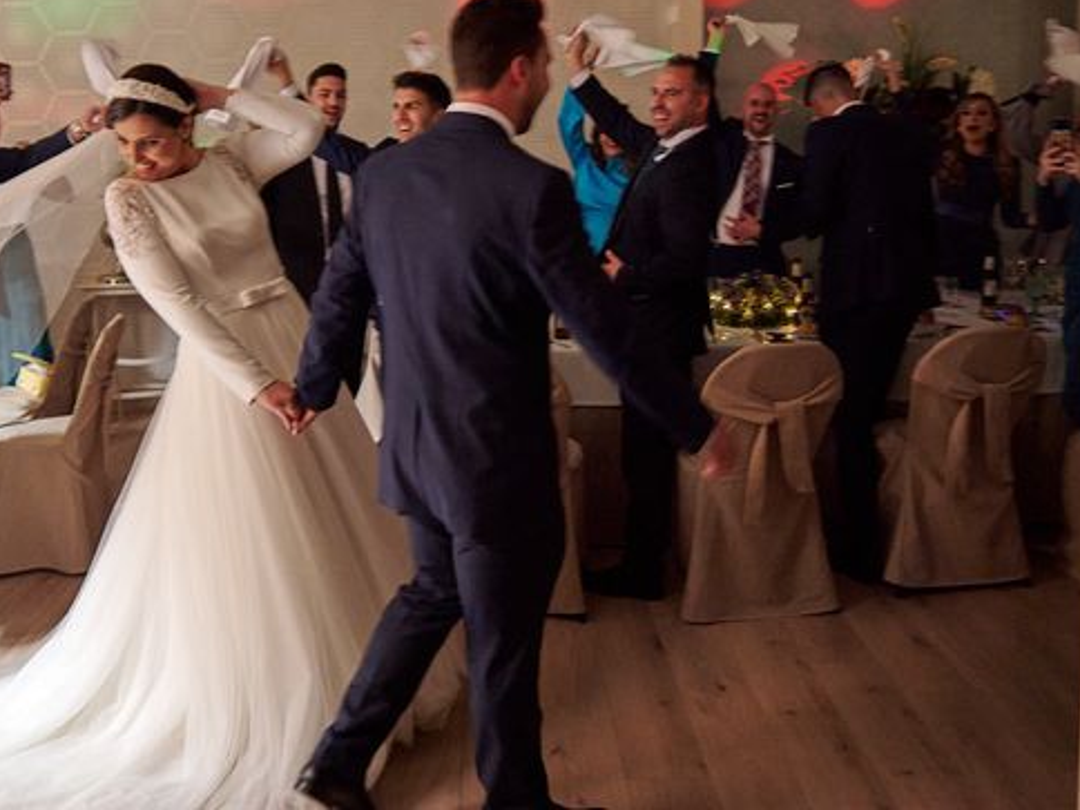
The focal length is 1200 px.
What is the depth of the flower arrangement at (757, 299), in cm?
412.5
